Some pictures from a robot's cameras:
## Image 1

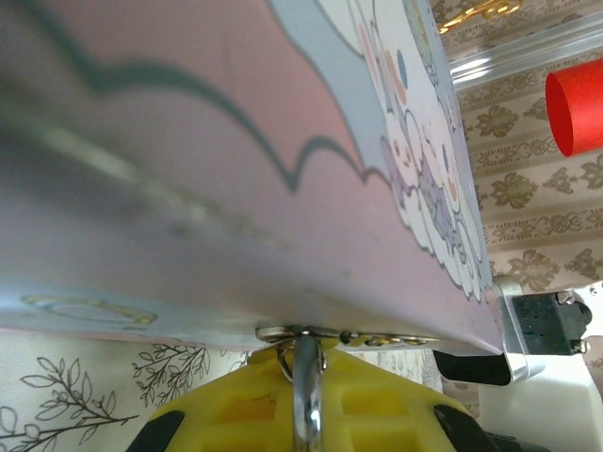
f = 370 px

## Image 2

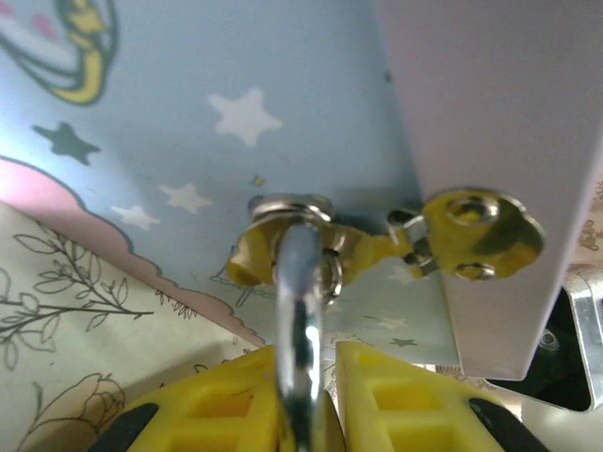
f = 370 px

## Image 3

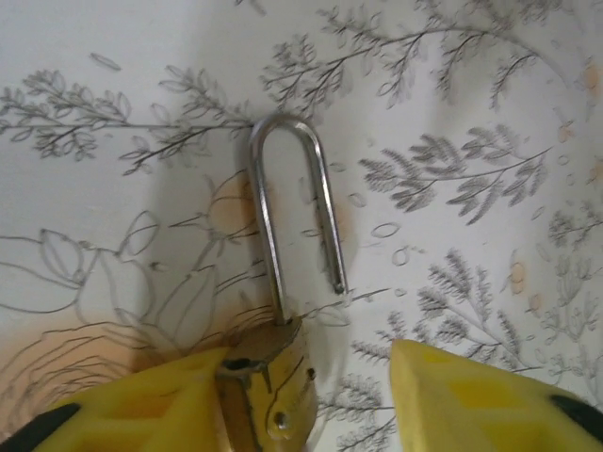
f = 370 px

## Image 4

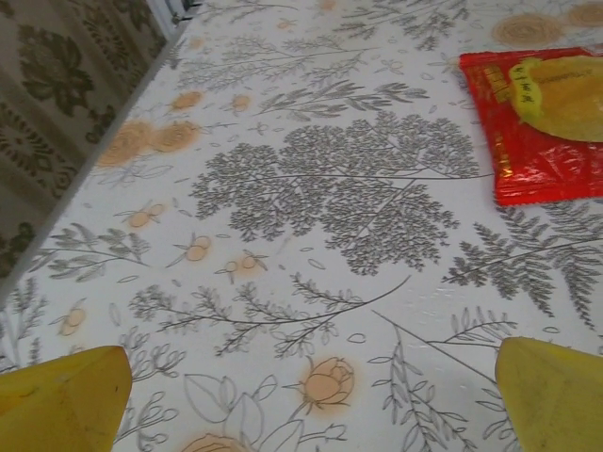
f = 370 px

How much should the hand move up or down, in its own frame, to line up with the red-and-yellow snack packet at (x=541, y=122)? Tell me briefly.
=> Roughly 4.2 cm up.
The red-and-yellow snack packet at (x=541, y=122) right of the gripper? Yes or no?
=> yes
